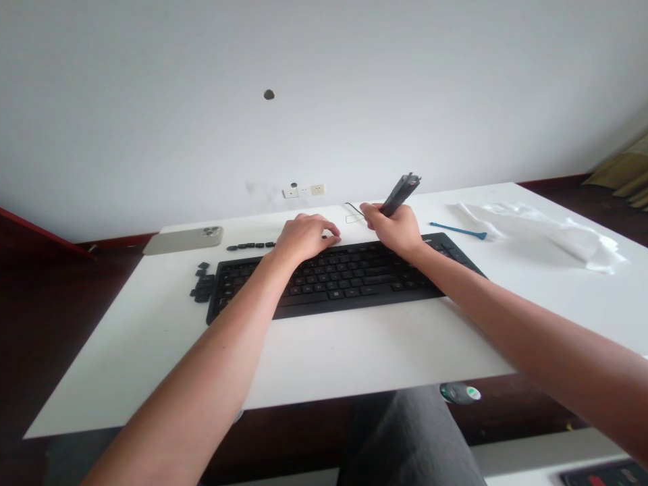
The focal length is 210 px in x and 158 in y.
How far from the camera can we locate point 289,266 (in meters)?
0.30

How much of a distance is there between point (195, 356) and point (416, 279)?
0.31m

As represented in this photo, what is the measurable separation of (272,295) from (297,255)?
8.3cm

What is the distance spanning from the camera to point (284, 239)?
0.34m

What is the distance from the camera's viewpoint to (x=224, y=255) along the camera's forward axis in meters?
0.42

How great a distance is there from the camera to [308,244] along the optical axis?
33.0cm

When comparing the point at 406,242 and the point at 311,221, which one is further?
the point at 311,221

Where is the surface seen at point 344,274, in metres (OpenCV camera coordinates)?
(0.032, 0.068, 0.339)

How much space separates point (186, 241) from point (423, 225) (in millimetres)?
517

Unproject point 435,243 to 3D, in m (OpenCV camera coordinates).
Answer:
(0.197, 0.000, 0.379)

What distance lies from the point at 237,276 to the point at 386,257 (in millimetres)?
258

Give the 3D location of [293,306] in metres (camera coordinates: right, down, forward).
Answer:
(-0.047, 0.126, 0.314)

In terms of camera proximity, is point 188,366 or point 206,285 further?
point 206,285

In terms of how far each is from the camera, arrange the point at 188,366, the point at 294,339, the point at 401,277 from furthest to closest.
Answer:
the point at 401,277
the point at 294,339
the point at 188,366

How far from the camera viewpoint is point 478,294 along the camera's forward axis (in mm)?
253

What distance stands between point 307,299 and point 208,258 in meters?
0.24

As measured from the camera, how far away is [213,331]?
236mm

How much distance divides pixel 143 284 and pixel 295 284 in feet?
0.94

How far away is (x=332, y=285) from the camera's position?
0.33 meters

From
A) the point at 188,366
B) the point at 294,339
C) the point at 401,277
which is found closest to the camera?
the point at 188,366

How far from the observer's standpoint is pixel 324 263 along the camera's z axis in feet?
1.17

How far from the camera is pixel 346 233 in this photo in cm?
45.2

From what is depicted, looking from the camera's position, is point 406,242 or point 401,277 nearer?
point 406,242
